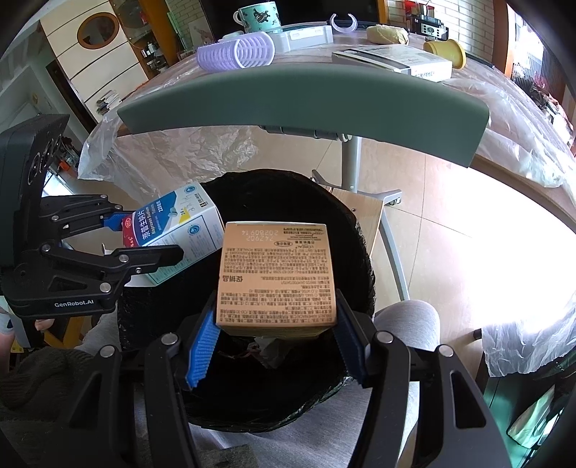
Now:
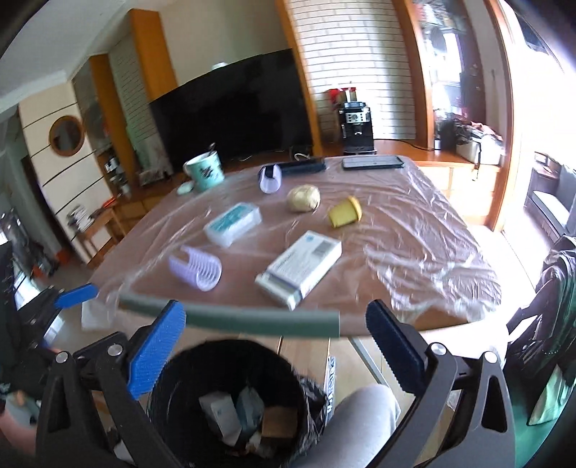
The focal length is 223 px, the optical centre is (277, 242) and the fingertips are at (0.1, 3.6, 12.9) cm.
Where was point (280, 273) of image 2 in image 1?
[372, 53]
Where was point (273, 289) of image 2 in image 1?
[366, 60]
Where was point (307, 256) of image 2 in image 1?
[411, 54]
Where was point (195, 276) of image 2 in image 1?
[232, 50]
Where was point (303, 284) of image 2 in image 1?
[413, 67]
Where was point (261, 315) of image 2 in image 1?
[352, 70]
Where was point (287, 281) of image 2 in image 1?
[388, 58]
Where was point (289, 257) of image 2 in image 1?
[382, 48]
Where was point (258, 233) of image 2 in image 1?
[330, 46]
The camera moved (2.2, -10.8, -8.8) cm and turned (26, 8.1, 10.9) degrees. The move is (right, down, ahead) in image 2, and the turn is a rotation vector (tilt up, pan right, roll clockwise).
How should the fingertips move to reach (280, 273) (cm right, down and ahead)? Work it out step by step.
Match in image 1: (372, 53)
Lens distortion: too large to triangulate
Depth ≈ 23.4 cm
Right of the camera = (x - centre x) * depth / focal length = (280 - 277) * 23.4 / 223 = 0.3 cm
Down from the camera = (y - centre y) * depth / focal length = (273 - 242) * 23.4 / 223 = 3.3 cm
From the fingertips = (right, down, depth) - fingertips = (0.3, 3.3, 23.4) - (0.1, 3.6, 12.9) = (0.2, -0.3, 10.5) cm
Is that point where the fingertips would close? no
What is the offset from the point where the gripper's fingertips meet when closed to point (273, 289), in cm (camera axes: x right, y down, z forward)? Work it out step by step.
Match in image 1: (366, 60)
Lens distortion: too large to triangulate
Depth ≈ 21.9 cm
Right of the camera = (x - centre x) * depth / focal length = (273 - 277) * 21.9 / 223 = -0.4 cm
Down from the camera = (y - centre y) * depth / focal length = (289 - 242) * 21.9 / 223 = 4.6 cm
From the fingertips = (right, down, depth) - fingertips = (-0.4, 4.6, 21.9) - (0.1, 3.6, 12.9) = (-0.5, 1.0, 9.0) cm
Is that point where the fingertips would close? no
